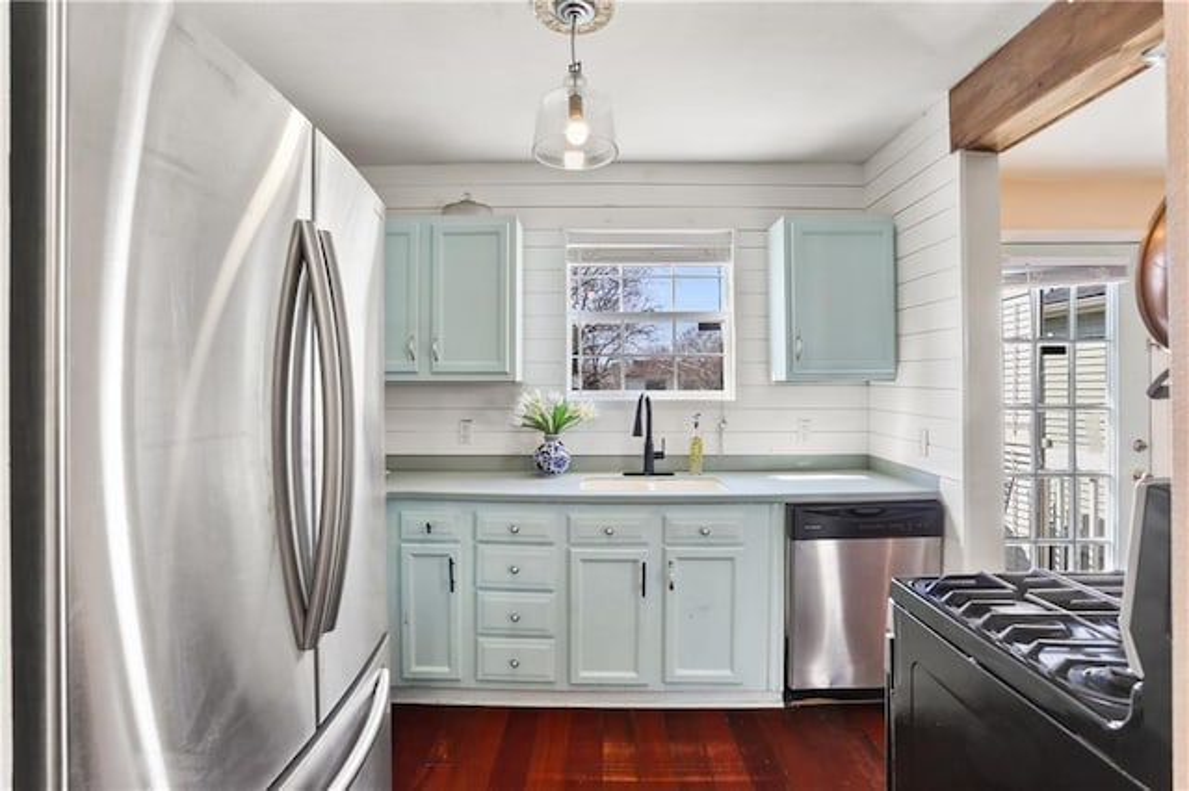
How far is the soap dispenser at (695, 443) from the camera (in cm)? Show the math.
Endpoints: (696, 413), (696, 474)
Physical span ≈ 30.8 cm
Span in pixels = 474 - 413 = 61 px
Focal length ≈ 610 px
Depth = focal length * physical span / span in pixels = 610 * 30.8 / 61 = 308.0 cm
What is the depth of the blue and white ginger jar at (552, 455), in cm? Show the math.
Endpoints: (552, 434), (552, 476)
Physical span ≈ 20.2 cm
Span in pixels = 476 - 434 = 42 px
Depth = focal length * physical span / span in pixels = 610 * 20.2 / 42 = 293.4 cm
